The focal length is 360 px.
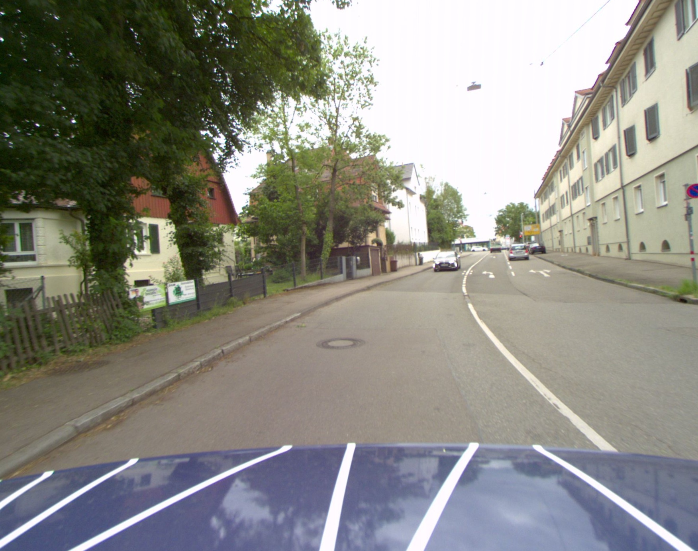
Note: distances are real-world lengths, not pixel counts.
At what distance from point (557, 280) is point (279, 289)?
522 inches

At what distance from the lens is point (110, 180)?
239 inches

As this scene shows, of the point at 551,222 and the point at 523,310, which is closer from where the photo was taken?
the point at 523,310

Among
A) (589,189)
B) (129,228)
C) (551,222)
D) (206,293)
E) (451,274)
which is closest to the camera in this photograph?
(129,228)

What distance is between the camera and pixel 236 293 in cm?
1140

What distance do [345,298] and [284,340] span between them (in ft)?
19.1

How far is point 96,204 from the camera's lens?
5.66 meters

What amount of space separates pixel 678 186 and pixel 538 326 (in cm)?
1235

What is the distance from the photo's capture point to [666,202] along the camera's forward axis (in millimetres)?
16170

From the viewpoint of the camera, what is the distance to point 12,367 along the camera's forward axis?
4.89 m

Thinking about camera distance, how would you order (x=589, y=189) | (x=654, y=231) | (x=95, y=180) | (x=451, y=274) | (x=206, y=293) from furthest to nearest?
(x=589, y=189) → (x=451, y=274) → (x=654, y=231) → (x=206, y=293) → (x=95, y=180)

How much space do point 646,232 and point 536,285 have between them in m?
7.86

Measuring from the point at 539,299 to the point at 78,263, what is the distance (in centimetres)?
1697

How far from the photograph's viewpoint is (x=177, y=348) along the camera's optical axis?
6.58 m

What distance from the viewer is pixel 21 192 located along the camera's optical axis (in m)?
4.52

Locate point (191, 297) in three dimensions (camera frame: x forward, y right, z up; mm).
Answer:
(9107, -3927, -543)

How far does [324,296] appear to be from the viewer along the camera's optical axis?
529 inches

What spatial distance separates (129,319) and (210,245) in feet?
13.9

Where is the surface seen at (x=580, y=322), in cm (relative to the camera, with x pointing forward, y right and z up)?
(808, 517, -105)

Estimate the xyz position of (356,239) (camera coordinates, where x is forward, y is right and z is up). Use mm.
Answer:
(24404, 545, 2436)

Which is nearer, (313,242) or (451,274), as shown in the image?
(313,242)

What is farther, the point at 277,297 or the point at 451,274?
the point at 451,274

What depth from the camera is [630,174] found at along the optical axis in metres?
19.3
